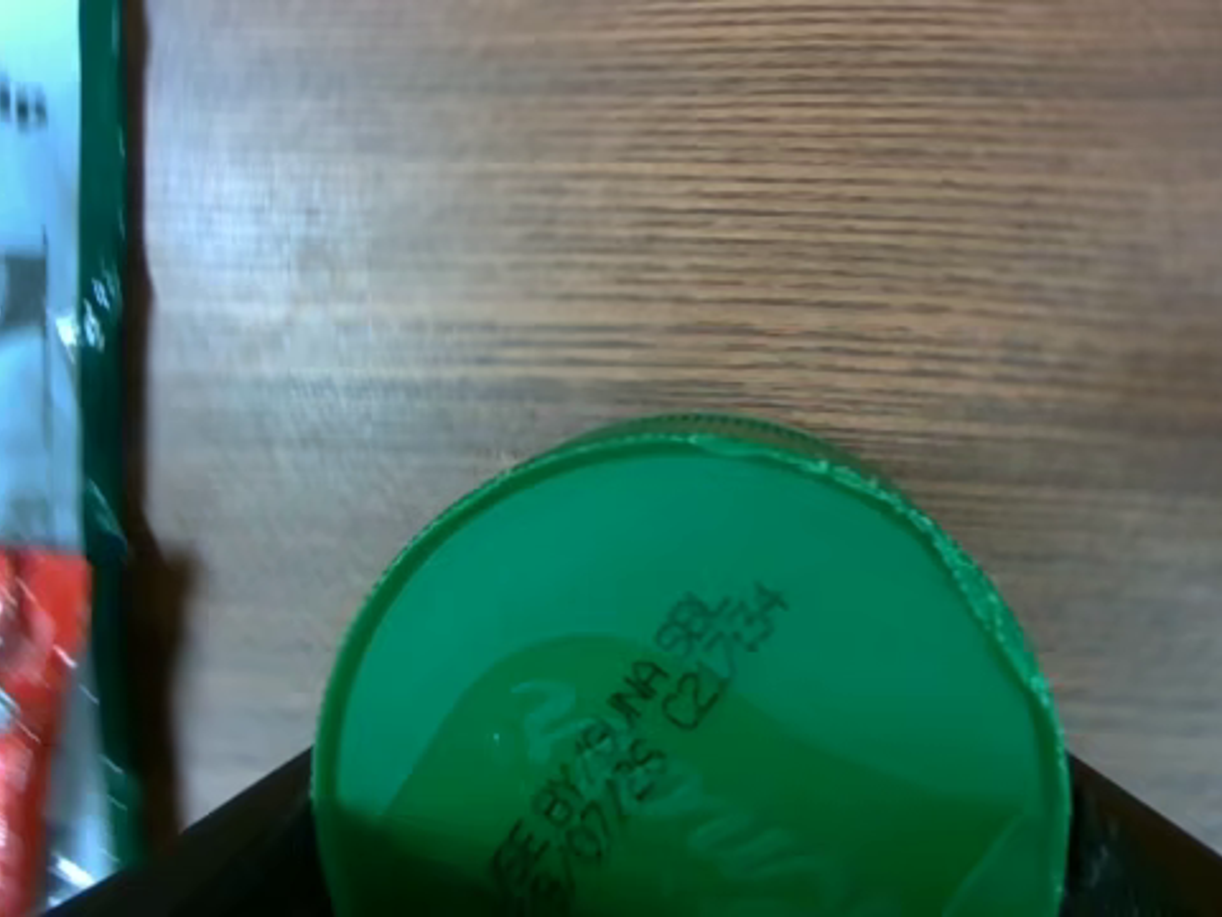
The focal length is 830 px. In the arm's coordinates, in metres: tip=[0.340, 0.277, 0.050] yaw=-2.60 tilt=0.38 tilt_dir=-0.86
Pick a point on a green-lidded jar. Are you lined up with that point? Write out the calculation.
Green-lidded jar: pixel (688, 709)
Going straight down, the gripper lands at: (687, 759)
Error right in the image ≈ 0.002 m
Error up in the image ≈ 0.016 m
Image right, in the arm's axes = (cos(yaw), sin(yaw)) = (cos(-2.60), sin(-2.60)) = (-0.857, -0.516)
Image up, in the arm's axes = (-sin(yaw), cos(yaw)) = (0.516, -0.857)
Move = error right · image right + error up · image up = 0.002 · (-0.857, -0.516) + 0.016 · (0.516, -0.857) = (0.007, -0.015) m
New position = tip + move = (0.340, 0.277) + (0.007, -0.015) = (0.347, 0.262) m
Length of the move = √(0.007² + (-0.015)²) = 0.017 m
Lined up (within 0.02 m)? 0.017 < 0.02, so yes
